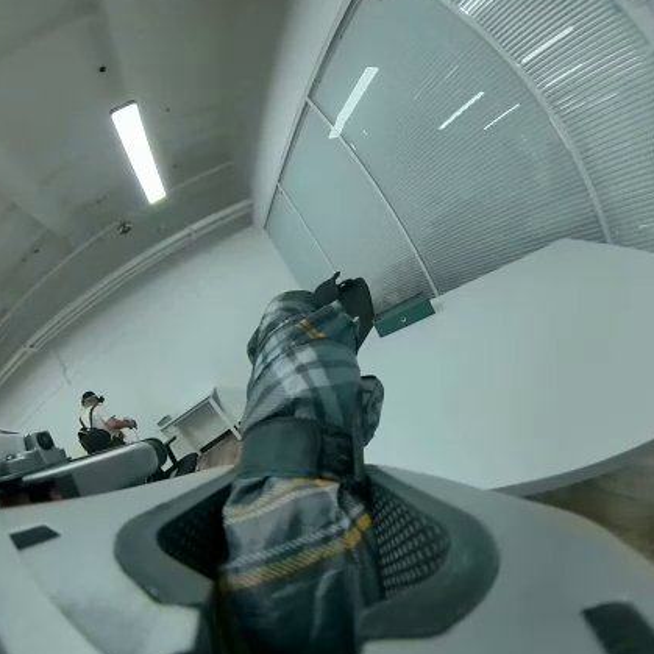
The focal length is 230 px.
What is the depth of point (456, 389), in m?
0.40
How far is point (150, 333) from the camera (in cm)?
287.7
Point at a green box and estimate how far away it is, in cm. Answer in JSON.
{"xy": [414, 309], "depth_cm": 84.2}
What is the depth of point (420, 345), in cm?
66.0
